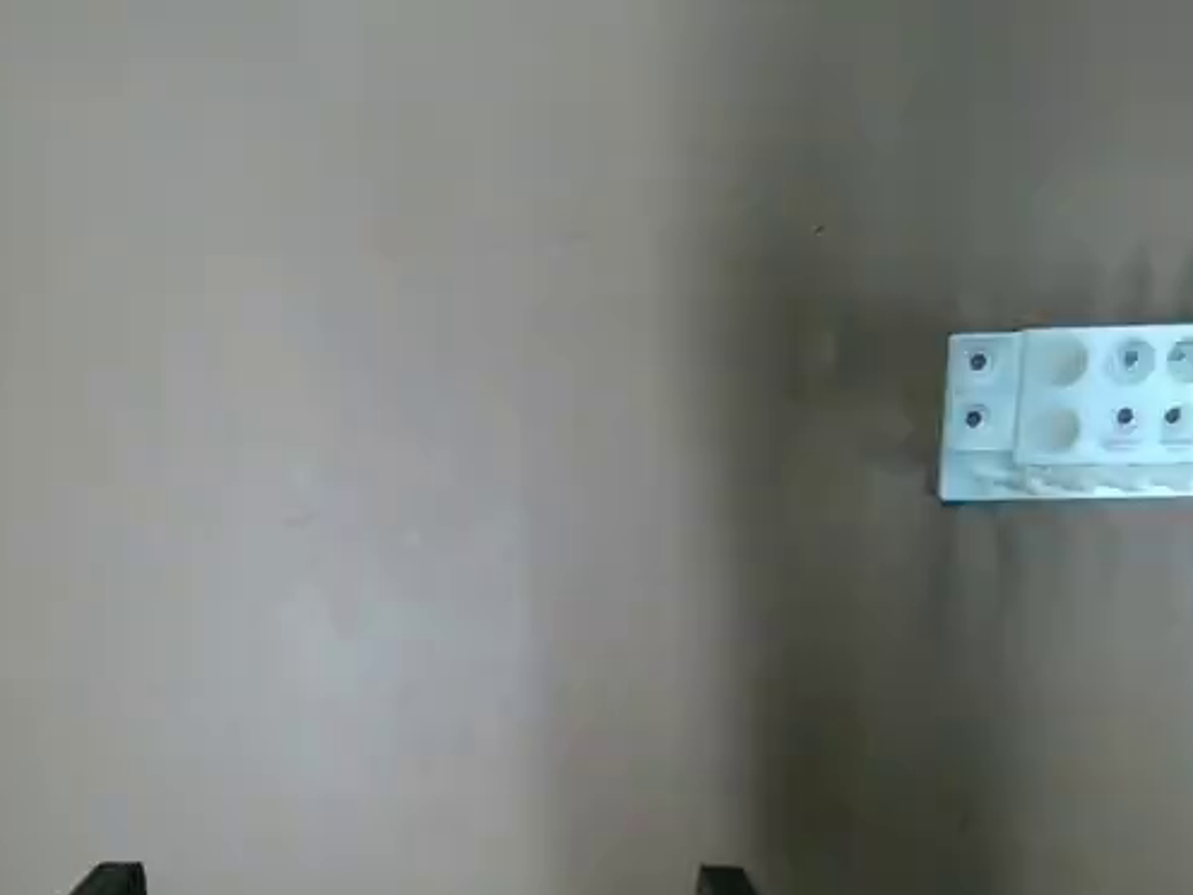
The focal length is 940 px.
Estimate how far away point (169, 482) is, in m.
0.609
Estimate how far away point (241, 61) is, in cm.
54.9
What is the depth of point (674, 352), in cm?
56.9
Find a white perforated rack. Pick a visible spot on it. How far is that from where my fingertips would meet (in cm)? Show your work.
Where the fingertips would meet: at (428, 879), depth ≈ 15.6 cm
White perforated rack: at (1085, 412), depth ≈ 50.0 cm
Ahead = object depth − fingertip depth = 50.0 − 15.6 = 34.4 cm
Right of the fingertips ≈ 33.7 cm
Down from the fingertips ≈ -13.9 cm
Distance = √(ahead² + right² + down²) = √(34.4² + 33.7² + (-13.9)²) = 50.1 cm
